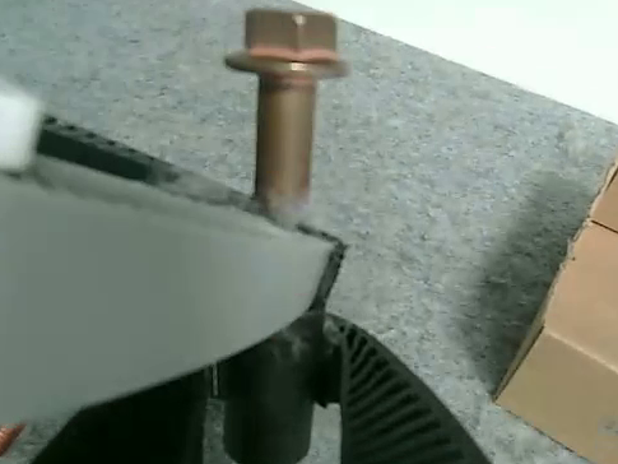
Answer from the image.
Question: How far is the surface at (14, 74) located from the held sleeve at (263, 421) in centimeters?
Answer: 37.1cm

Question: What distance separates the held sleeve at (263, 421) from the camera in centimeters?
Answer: 11.7cm

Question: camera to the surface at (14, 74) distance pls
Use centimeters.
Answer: 39.7cm

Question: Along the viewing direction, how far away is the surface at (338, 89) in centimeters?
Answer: 44.5cm

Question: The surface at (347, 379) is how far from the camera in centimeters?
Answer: 10.6cm

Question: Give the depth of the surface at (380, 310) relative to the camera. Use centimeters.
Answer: 27.8cm

